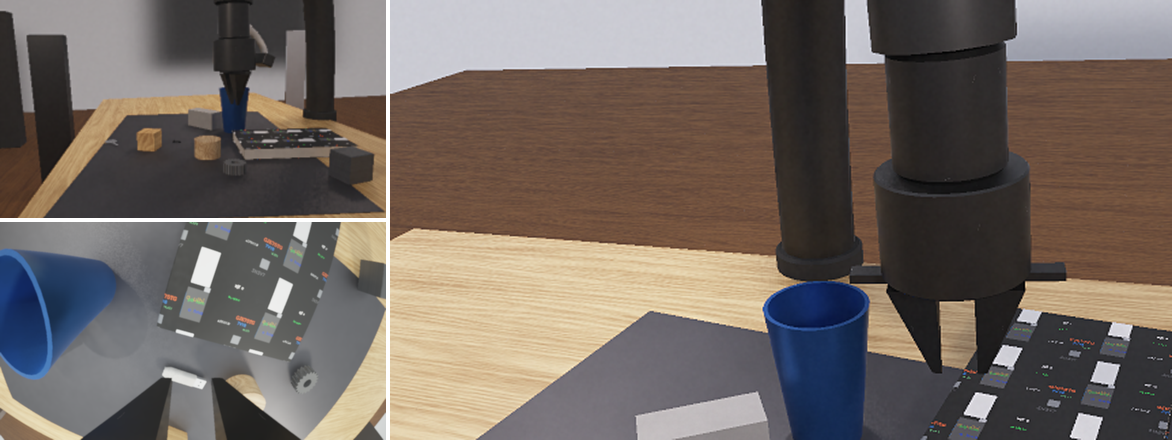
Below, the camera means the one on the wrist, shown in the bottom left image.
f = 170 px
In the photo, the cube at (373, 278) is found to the right of the gripper.
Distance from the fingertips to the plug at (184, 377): 0.092 m.
